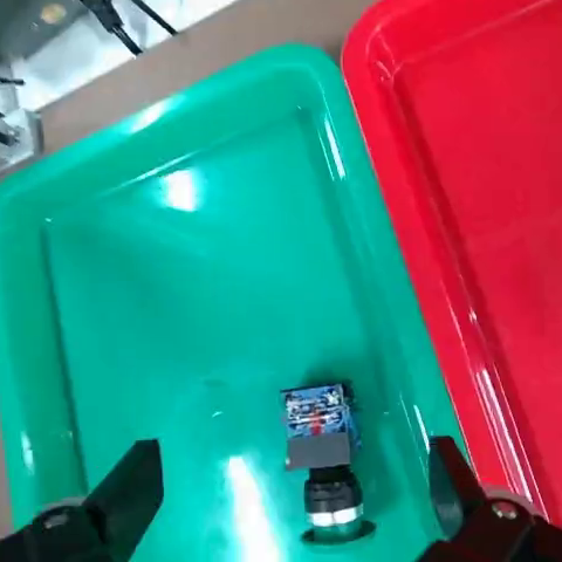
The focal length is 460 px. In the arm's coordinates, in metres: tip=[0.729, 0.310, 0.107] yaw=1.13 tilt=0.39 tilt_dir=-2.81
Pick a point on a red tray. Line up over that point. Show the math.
Red tray: at (529, 129)
Going straight down, the gripper lands at: (347, 415)
Error right in the image ≈ 0.098 m
Error up in the image ≈ 0.148 m
Image right, in the arm's axes = (cos(yaw), sin(yaw)) = (cos(1.13), sin(1.13)) = (0.427, 0.904)
Image up, in the arm's axes = (-sin(yaw), cos(yaw)) = (-0.904, 0.427)
Move = error right × image right + error up × image up = 0.098 × (0.427, 0.904) + 0.148 × (-0.904, 0.427) = (-0.092, 0.152) m
Goal = tip + move = (0.729, 0.310) + (-0.092, 0.152) = (0.637, 0.462) m
Length of the move = √((-0.092)² + 0.152²) = 0.178 m
Already lined up (within 0.02 m)? 0.178 ≥ 0.02, so no
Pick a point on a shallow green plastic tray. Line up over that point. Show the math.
Shallow green plastic tray: at (197, 262)
Going straight down, the gripper lands at: (347, 415)
Error right in the image ≈ -0.101 m
Error up in the image ≈ 0.088 m
Image right, in the arm's axes = (cos(yaw), sin(yaw)) = (cos(1.13), sin(1.13)) = (0.427, 0.904)
Image up, in the arm's axes = (-sin(yaw), cos(yaw)) = (-0.904, 0.427)
Move = error right × image right + error up × image up = -0.101 × (0.427, 0.904) + 0.088 × (-0.904, 0.427) = (-0.123, -0.054) m
Goal = tip + move = (0.729, 0.310) + (-0.123, -0.054) = (0.606, 0.256) m
Length of the move = √((-0.123)² + (-0.054)²) = 0.134 m
Already lined up (within 0.02 m)? 0.134 ≥ 0.02, so no
